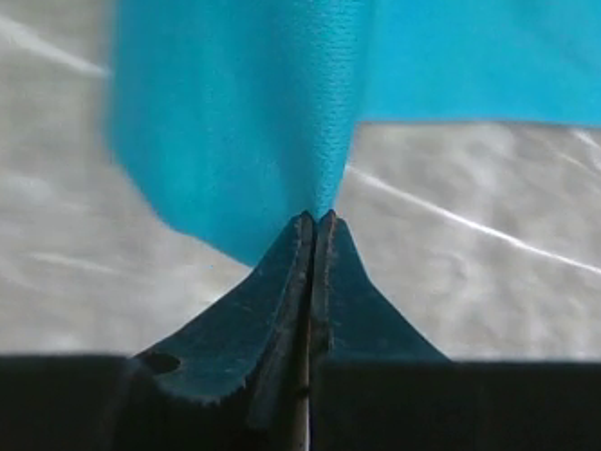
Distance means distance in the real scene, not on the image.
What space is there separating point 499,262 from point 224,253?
5.09 inches

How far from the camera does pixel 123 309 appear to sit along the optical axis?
0.994ft

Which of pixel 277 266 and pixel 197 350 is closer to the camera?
pixel 197 350

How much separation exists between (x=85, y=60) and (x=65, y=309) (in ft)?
0.334

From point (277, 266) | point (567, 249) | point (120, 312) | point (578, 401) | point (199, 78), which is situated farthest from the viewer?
point (567, 249)

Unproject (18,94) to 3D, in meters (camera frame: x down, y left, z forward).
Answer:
(-0.049, 0.104, 0.264)

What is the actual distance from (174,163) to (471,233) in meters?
0.141

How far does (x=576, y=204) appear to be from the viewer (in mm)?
332

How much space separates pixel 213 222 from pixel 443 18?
0.408 feet

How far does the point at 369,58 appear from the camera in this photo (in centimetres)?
28.3

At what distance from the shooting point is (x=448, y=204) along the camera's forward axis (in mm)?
318

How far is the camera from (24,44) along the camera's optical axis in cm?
25.8

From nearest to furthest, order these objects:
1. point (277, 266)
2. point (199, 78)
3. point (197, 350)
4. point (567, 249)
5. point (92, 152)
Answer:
1. point (197, 350)
2. point (277, 266)
3. point (199, 78)
4. point (92, 152)
5. point (567, 249)

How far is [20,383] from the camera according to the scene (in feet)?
0.116

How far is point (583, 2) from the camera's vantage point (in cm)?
29.2

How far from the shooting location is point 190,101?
259mm

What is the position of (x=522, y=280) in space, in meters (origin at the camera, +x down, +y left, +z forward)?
(0.026, -0.107, 0.341)

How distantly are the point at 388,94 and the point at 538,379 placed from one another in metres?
0.267

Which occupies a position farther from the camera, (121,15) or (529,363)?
(121,15)

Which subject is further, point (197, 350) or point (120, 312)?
point (120, 312)

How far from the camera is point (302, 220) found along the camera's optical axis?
0.469 feet

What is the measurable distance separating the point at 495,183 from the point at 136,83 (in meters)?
0.163

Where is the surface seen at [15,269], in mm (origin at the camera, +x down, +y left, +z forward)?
(17, 111, 288)
